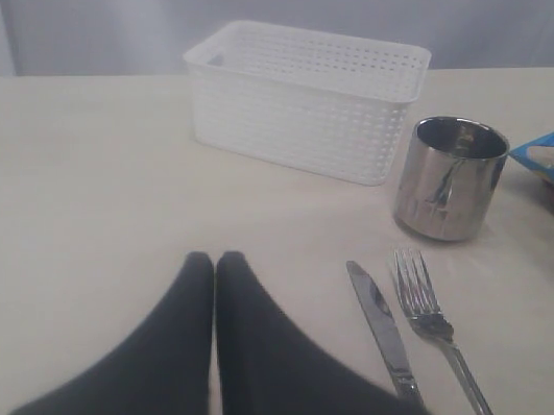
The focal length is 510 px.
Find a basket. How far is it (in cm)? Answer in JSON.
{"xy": [304, 96], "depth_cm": 44.7}
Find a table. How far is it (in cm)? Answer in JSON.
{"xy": [44, 197], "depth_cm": 45.8}
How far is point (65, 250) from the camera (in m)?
0.400
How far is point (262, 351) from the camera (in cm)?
7.4
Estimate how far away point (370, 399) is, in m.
0.060
